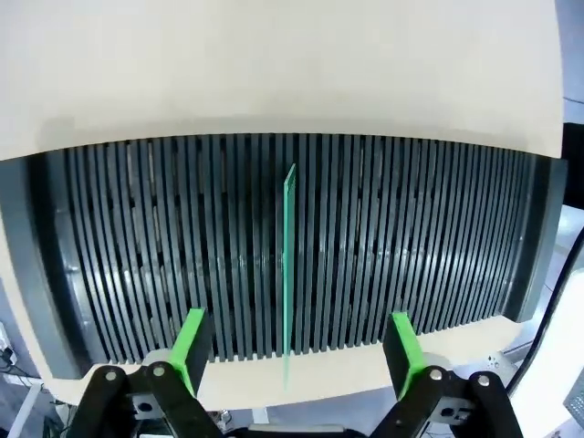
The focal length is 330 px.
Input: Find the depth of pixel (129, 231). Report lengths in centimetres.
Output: Around 20.4 centimetres
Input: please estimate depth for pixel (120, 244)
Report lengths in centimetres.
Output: Around 20.6 centimetres
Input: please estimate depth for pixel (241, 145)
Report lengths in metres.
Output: Around 0.204 metres
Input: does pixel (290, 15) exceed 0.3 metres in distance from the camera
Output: Nope
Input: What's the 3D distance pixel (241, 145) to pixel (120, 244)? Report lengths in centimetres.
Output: Around 10.8 centimetres
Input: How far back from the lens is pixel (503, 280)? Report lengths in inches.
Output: Around 11.3 inches
